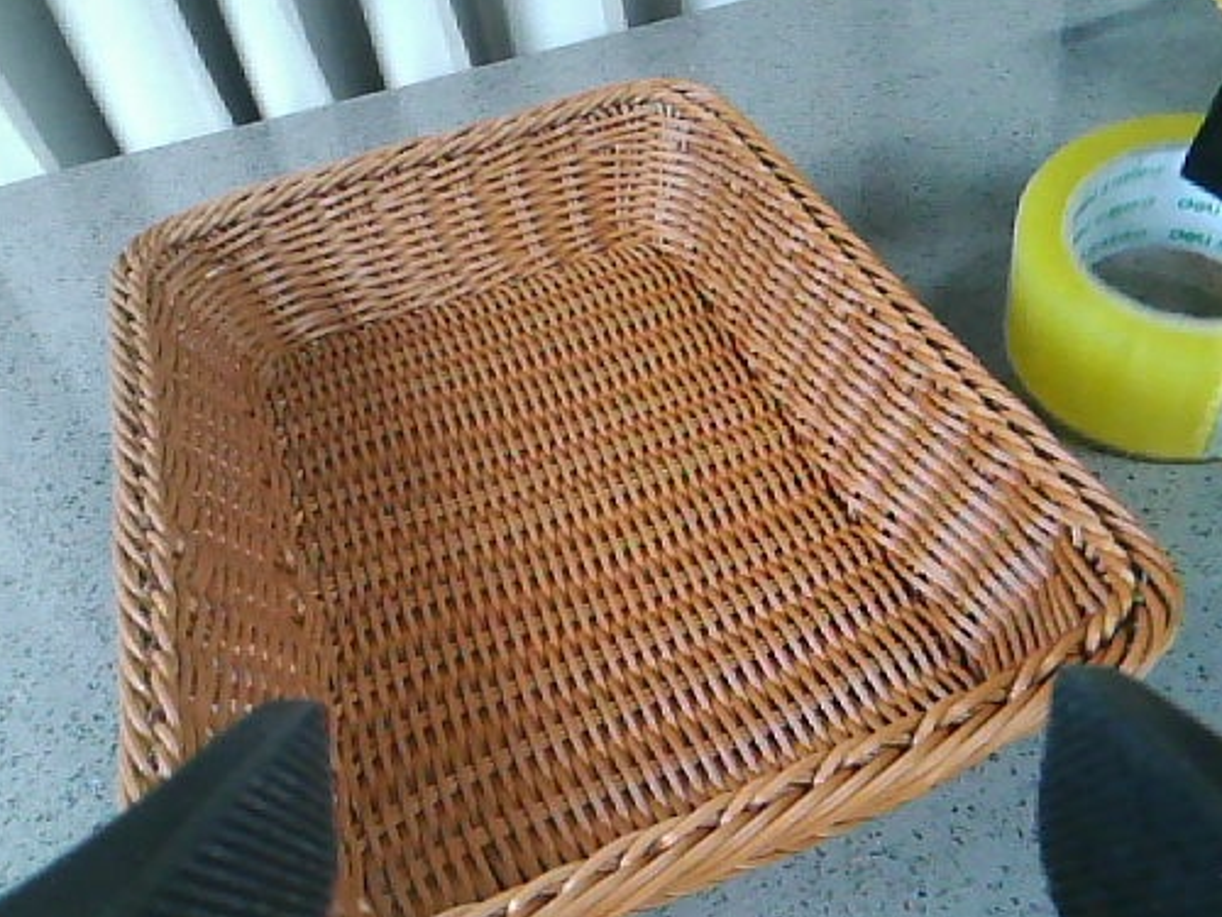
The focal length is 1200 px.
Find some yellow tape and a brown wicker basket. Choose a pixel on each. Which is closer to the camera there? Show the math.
Yellow tape: at (1159, 385), depth ≈ 36.6 cm
Brown wicker basket: at (546, 448), depth ≈ 41.8 cm
Depths: 36.6 < 41.8
Closer to the camera: yellow tape
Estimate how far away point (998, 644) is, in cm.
32.2
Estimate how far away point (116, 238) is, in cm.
58.6
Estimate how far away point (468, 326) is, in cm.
47.6
